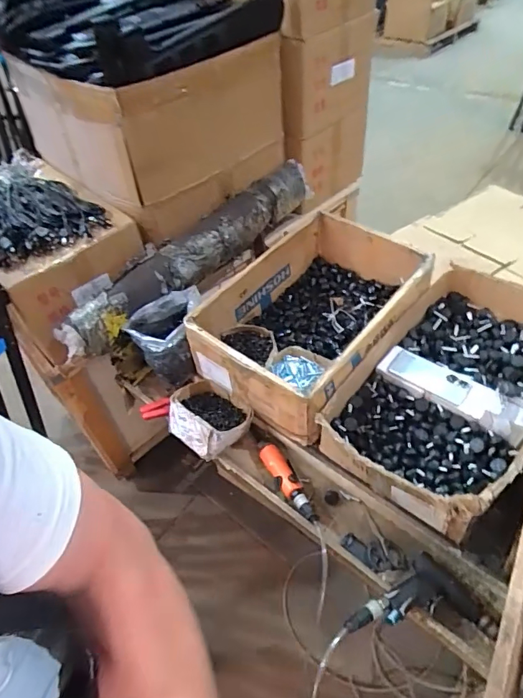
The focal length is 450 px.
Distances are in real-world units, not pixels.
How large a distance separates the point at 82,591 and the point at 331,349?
0.837 meters

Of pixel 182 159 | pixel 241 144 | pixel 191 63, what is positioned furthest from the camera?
pixel 241 144

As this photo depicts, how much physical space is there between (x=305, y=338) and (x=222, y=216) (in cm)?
39.9

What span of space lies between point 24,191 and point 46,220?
0.186 meters

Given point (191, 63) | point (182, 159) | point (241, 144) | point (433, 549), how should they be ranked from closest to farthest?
point (433, 549) → point (191, 63) → point (182, 159) → point (241, 144)

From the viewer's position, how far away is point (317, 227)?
1.257 metres

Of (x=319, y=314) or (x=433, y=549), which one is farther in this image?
(x=319, y=314)

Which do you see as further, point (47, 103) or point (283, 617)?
point (283, 617)

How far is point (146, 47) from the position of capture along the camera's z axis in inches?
38.44

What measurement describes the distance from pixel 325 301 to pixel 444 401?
0.429 metres

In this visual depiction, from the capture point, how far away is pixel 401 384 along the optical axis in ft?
3.203

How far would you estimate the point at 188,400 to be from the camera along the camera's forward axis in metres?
1.029

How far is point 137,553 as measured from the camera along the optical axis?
0.371 m

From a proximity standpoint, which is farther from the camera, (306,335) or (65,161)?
(65,161)

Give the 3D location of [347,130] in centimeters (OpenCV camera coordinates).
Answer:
(28.5, -72.2, 150.1)

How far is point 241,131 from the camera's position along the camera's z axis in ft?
3.986

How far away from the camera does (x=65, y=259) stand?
41.98 inches

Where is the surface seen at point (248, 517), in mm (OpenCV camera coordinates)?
(-46, 577, 1553)

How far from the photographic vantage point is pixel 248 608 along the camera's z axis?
1.380 m

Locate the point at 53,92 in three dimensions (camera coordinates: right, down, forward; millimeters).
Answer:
(-504, -620, 1098)

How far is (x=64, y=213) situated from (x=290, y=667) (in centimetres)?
135.1

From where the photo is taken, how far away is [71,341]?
3.370 ft

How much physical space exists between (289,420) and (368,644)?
817 millimetres
